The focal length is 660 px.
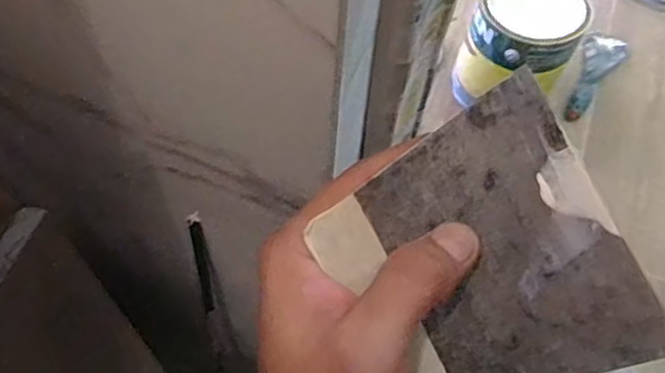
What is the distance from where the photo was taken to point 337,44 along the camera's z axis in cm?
27.0

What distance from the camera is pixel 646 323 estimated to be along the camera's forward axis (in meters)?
0.24

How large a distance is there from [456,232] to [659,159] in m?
1.03

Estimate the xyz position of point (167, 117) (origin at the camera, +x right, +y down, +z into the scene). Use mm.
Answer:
(-96, -40, 369)

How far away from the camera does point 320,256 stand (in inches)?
9.76

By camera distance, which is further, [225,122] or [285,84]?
[225,122]

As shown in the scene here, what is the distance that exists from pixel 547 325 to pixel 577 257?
0.086ft

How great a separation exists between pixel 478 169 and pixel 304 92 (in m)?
0.10

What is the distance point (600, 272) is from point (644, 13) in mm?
1210

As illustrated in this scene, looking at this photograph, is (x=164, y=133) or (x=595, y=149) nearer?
(x=164, y=133)

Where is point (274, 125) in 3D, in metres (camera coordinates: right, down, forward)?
(-0.031, -0.032, 0.340)

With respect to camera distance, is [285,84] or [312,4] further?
[285,84]

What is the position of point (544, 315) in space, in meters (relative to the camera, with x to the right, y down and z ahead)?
(0.074, 0.046, 0.248)

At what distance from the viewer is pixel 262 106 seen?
0.33m

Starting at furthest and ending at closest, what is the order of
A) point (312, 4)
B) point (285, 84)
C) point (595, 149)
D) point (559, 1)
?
point (595, 149) → point (559, 1) → point (285, 84) → point (312, 4)

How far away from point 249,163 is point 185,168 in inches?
2.07

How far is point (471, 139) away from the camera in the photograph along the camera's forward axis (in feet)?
0.81

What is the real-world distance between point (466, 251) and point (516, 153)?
4.2 centimetres

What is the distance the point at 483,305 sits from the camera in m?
0.25

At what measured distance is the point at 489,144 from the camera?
9.77 inches

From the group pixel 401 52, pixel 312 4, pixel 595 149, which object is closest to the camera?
pixel 312 4

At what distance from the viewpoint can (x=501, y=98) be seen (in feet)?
0.81

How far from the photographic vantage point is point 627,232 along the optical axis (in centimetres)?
106.7
